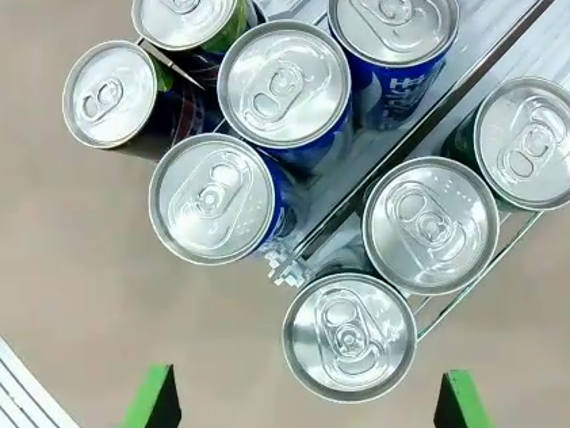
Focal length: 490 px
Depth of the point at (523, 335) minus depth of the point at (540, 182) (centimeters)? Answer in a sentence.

The depth gap between the point at (540, 182) and the farther point at (523, 335) is 13.3 centimetres.

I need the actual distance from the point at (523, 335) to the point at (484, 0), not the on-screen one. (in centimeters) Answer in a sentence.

A string stretched from the point at (523, 335) to the point at (484, 0) would measure 23.4 centimetres.

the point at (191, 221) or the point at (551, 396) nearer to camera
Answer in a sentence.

Between the point at (191, 221) and the point at (551, 396), the one more in the foreground is the point at (191, 221).

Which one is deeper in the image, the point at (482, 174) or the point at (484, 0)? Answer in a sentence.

When the point at (484, 0) and the point at (482, 174) are compared by camera distance, the farther is the point at (484, 0).

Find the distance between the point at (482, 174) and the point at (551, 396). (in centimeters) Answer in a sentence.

The actual distance between the point at (482, 174) and the point at (551, 396) is close to 22.3 centimetres.

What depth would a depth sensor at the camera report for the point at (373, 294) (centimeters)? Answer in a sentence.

The z-distance from the camera to the point at (373, 294) is 17.6 centimetres.

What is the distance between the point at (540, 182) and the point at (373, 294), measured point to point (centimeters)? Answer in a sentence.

In the real scene, the point at (540, 182) and the point at (373, 294) are separated by 7.8 centimetres, point to point.

